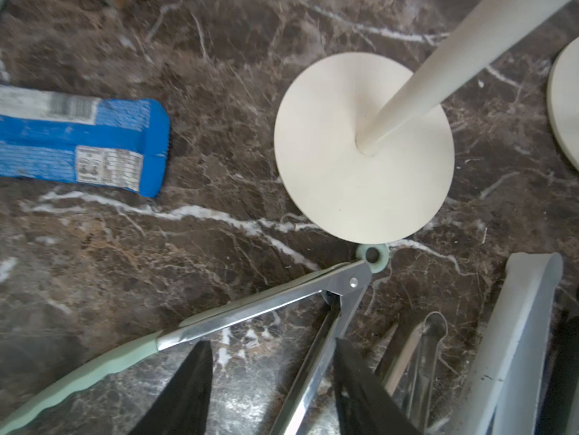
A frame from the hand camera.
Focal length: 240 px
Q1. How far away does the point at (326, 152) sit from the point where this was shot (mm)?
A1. 182 millimetres

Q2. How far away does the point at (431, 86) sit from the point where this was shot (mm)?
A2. 115 millimetres

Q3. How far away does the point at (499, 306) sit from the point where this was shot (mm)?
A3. 187 millimetres

